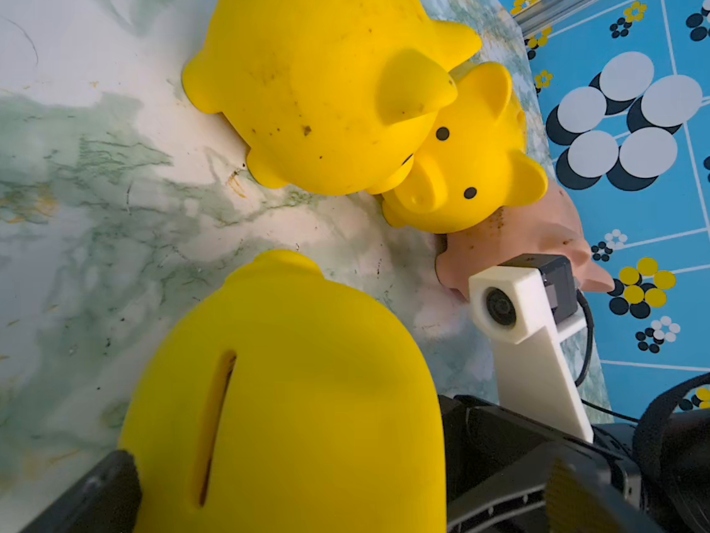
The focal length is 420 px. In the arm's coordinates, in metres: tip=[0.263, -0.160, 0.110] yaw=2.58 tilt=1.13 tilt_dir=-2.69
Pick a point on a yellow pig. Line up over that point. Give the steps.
Yellow pig: pixel (324, 60)
Going straight down, the gripper lands at: (136, 458)
Offset right in the picture ~ 0.011 m
Offset up in the picture ~ 0.131 m
Picture right, in the arm's axes = (cos(yaw), sin(yaw)) = (cos(2.58), sin(2.58)) = (-0.846, 0.533)
Picture up, in the arm's axes = (-sin(yaw), cos(yaw)) = (-0.533, -0.846)
Move = offset right * picture right + offset up * picture up = 0.011 * (-0.846, 0.533) + 0.131 * (-0.533, -0.846) = (-0.079, -0.105) m
Goal = tip + move = (0.263, -0.160) + (-0.079, -0.105) = (0.184, -0.265) m
Length of the move = sqrt((-0.079)**2 + (-0.105)**2) = 0.131 m
Lined up to begin with (within 0.02 m)? 0.131 >= 0.02, so no
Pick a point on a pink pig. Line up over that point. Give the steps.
Pink pig: pixel (538, 229)
Going straight down, the gripper lands at: (136, 458)
Offset right in the picture ~ 0.219 m
Offset up in the picture ~ 0.129 m
Picture right, in the arm's axes = (cos(yaw), sin(yaw)) = (cos(2.58), sin(2.58)) = (-0.846, 0.533)
Picture up, in the arm's axes = (-sin(yaw), cos(yaw)) = (-0.533, -0.846)
Move = offset right * picture right + offset up * picture up = 0.219 * (-0.846, 0.533) + 0.129 * (-0.533, -0.846) = (-0.254, 0.008) m
Goal = tip + move = (0.263, -0.160) + (-0.254, 0.008) = (0.009, -0.152) m
Length of the move = sqrt((-0.254)**2 + 0.008**2) = 0.254 m
Lined up to begin with (within 0.02 m)? 0.254 >= 0.02, so no
